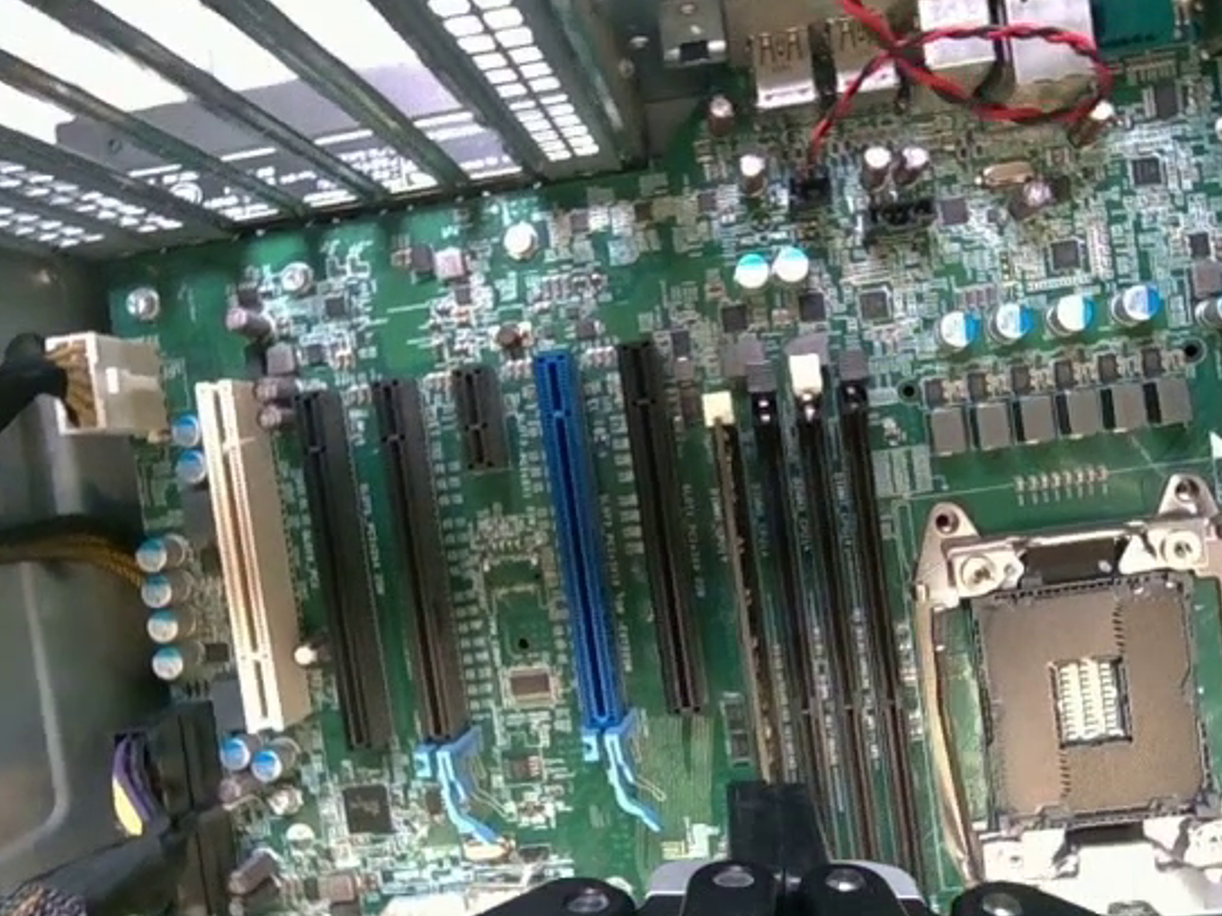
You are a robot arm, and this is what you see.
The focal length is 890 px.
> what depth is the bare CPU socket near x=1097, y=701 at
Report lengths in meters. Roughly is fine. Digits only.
0.21
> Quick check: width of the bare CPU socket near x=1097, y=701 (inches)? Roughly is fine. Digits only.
2
